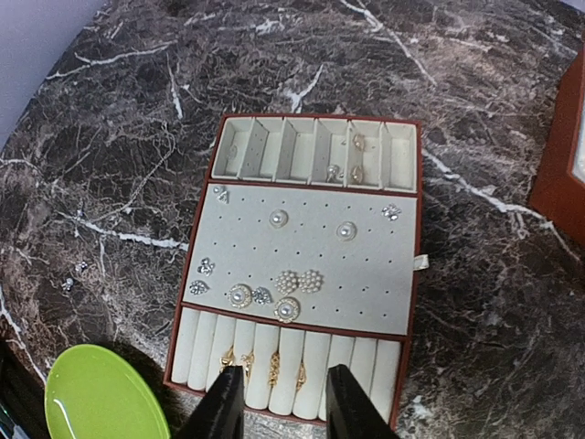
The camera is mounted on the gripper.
Work out how much farther the spot at x=471, y=60 lies from the camera than the spot at x=511, y=164 does.
[A] 267 mm
[B] 69 mm
[C] 136 mm
[D] 35 mm
D
Camera-wise, the spot at x=422, y=76 or the spot at x=513, y=304, which is closer?
[A] the spot at x=422, y=76
[B] the spot at x=513, y=304
B
Need depth of the spot at x=388, y=93 from the camera.
[A] 84 mm
[B] 144 mm
[C] 246 mm
[D] 422 mm
C
